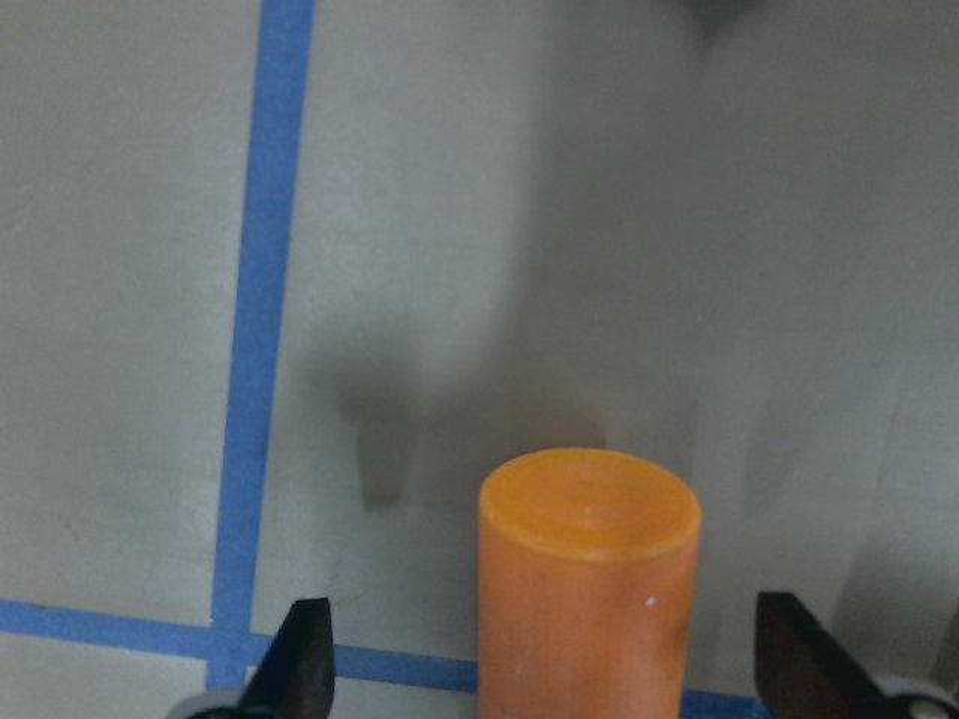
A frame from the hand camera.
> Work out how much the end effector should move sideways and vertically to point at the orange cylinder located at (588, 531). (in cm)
0.8 cm to the right and 2.7 cm up.
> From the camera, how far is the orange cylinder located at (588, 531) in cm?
13.6 cm.
